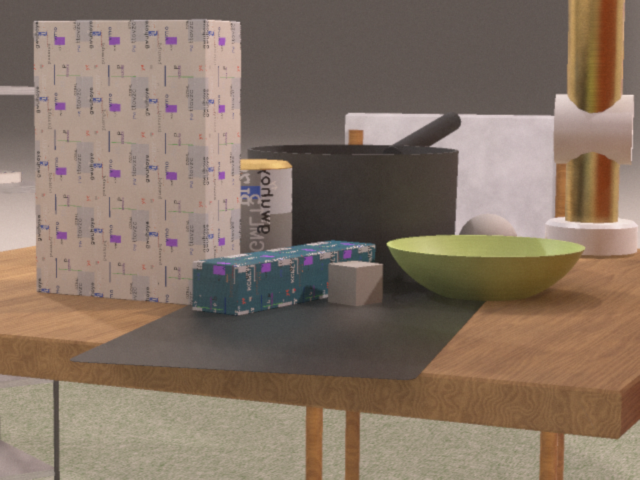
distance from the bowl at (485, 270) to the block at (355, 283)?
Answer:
10 cm.
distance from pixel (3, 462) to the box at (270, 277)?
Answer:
182 cm.
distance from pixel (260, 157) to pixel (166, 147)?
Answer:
19 cm.
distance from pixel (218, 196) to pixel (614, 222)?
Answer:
53 cm.
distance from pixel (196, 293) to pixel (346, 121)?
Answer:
166 cm.
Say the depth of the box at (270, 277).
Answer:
122 cm.
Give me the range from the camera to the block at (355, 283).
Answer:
124 cm.
